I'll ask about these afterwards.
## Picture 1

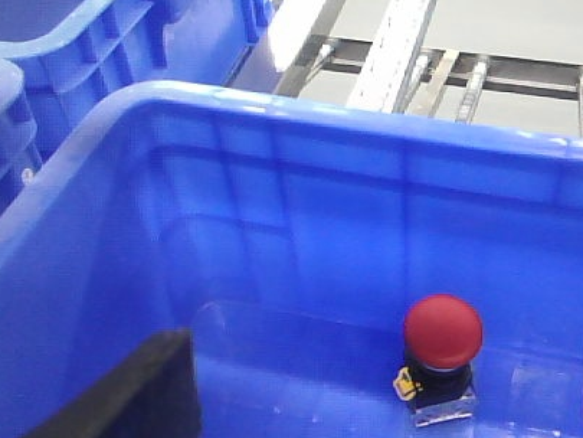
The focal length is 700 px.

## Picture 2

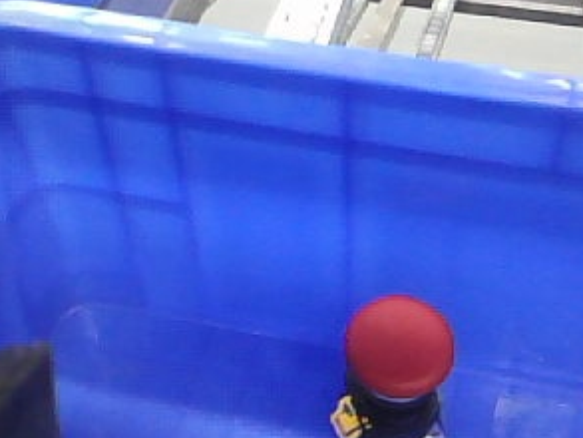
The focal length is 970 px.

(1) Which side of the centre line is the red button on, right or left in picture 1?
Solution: right
